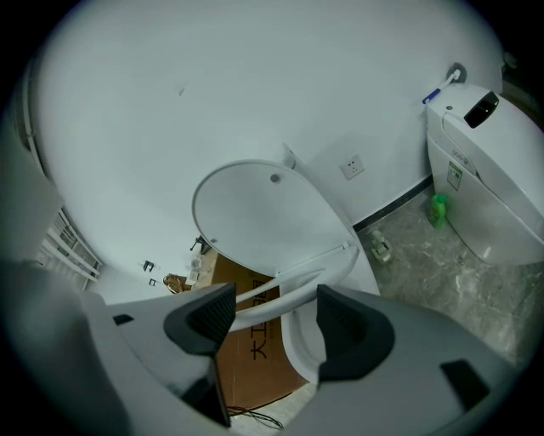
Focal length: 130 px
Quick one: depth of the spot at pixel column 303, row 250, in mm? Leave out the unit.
384
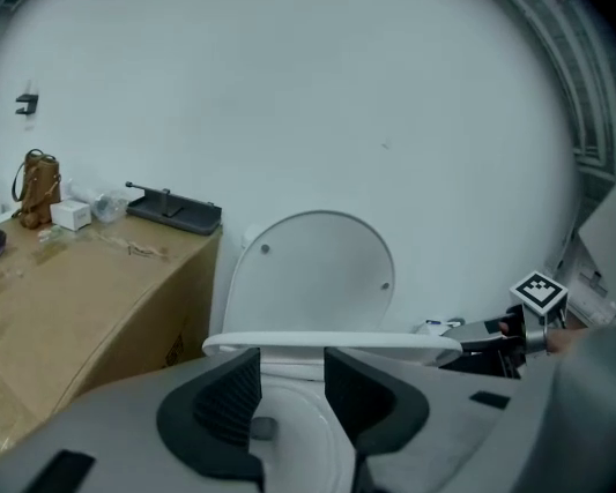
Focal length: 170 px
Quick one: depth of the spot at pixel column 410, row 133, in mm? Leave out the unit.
472
